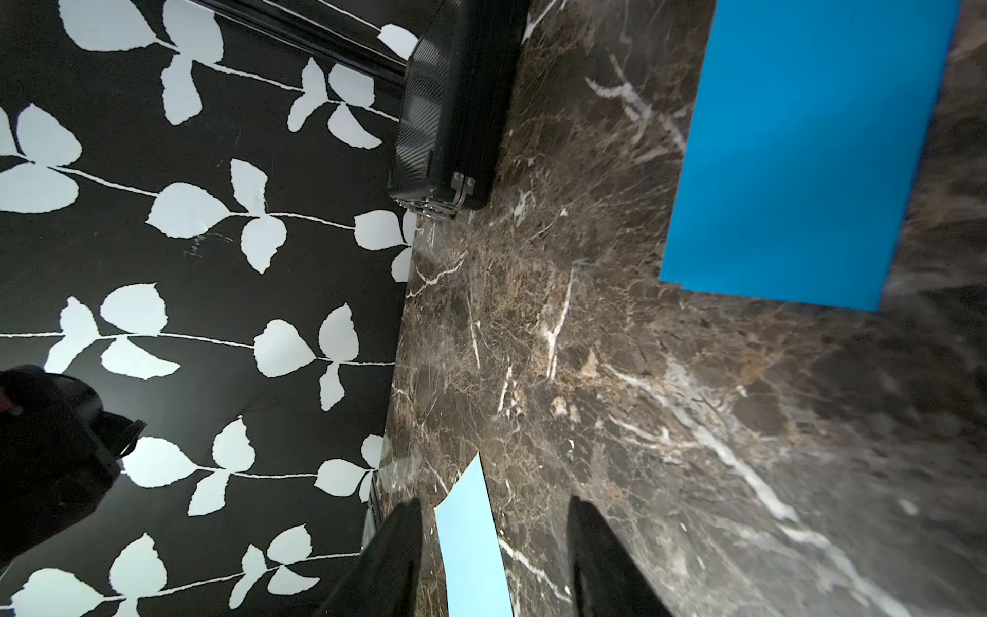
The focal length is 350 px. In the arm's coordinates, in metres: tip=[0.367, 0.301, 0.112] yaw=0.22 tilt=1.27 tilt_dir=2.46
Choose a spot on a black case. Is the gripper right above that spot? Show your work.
Black case: pixel (464, 58)
Going straight down, the gripper lands at: (711, 503)
Error right in the picture ~ -0.101 m
Error up in the picture ~ 0.329 m
Picture right, in the arm's axes = (cos(yaw), sin(yaw)) = (cos(0.22), sin(0.22)) = (0.976, 0.218)
Picture up, in the arm's axes = (-sin(yaw), cos(yaw)) = (-0.218, 0.976)
Move = error right * picture right + error up * picture up = -0.101 * (0.976, 0.218) + 0.329 * (-0.218, 0.976) = (-0.170, 0.299) m
Goal = tip + move = (0.367, 0.301) + (-0.170, 0.299) = (0.197, 0.600) m
Distance to move = sqrt((-0.170)**2 + 0.299**2) = 0.344 m
Lined up (within 0.02 m)? 0.344 >= 0.02, so no
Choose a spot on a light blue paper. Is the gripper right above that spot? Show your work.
Light blue paper: pixel (478, 592)
Going straight down, the gripper lands at: (711, 503)
Error right in the picture ~ -0.214 m
Error up in the picture ~ -0.077 m
Picture right, in the arm's axes = (cos(yaw), sin(yaw)) = (cos(0.22), sin(0.22)) = (0.976, 0.218)
Picture up, in the arm's axes = (-sin(yaw), cos(yaw)) = (-0.218, 0.976)
Move = error right * picture right + error up * picture up = -0.214 * (0.976, 0.218) + (-0.077) * (-0.218, 0.976) = (-0.192, -0.122) m
Goal = tip + move = (0.367, 0.301) + (-0.192, -0.122) = (0.175, 0.179) m
Distance to move = sqrt((-0.192)**2 + (-0.122)**2) = 0.227 m
Lined up (within 0.02 m)? 0.227 >= 0.02, so no
